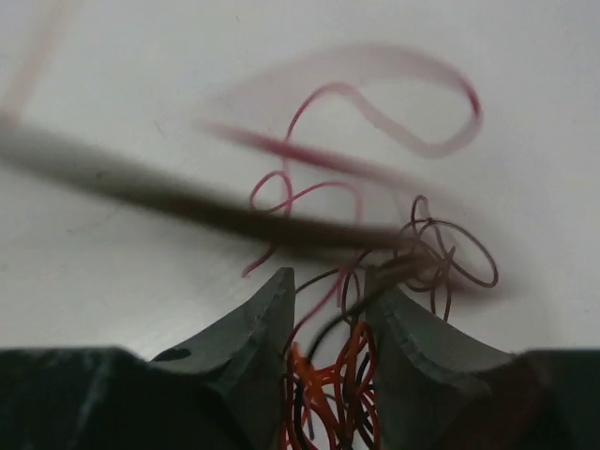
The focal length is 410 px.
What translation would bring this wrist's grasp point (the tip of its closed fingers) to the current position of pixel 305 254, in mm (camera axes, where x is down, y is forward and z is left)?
(-4, 54, 8)

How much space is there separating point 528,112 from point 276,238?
15.5cm

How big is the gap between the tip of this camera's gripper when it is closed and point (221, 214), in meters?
0.08

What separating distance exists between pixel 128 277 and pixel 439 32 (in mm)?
208

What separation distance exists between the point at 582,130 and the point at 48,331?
29.5 cm

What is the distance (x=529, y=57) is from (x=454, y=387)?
0.24m

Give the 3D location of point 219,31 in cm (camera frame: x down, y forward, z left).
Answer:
(-10.1, 21.6, 4.1)

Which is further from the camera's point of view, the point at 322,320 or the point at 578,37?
the point at 578,37

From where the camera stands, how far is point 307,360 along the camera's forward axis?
0.648ft

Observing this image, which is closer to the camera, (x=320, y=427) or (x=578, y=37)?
(x=320, y=427)

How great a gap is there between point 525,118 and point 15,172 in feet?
0.87

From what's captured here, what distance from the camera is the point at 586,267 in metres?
0.20

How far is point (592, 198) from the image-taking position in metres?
0.21

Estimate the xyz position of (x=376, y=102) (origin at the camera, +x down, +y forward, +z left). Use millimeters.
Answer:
(-65, 213, -41)

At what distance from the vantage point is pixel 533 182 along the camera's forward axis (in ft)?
0.69

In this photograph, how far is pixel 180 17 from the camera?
21.6cm

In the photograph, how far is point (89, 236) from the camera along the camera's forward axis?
20.3 centimetres

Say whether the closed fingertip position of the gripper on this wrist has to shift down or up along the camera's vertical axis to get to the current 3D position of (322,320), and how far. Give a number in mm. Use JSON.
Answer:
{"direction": "down", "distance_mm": 28}

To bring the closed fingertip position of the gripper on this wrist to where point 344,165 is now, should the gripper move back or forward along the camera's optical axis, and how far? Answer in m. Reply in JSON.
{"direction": "forward", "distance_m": 0.060}

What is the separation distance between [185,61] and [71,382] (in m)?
0.21

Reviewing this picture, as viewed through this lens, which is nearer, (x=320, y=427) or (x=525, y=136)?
(x=320, y=427)

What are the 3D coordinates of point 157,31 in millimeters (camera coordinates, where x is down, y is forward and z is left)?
(-100, 215, 73)

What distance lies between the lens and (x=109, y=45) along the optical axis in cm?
21.4

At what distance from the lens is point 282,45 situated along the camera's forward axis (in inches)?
8.49

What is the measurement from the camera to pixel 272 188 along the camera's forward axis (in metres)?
0.21
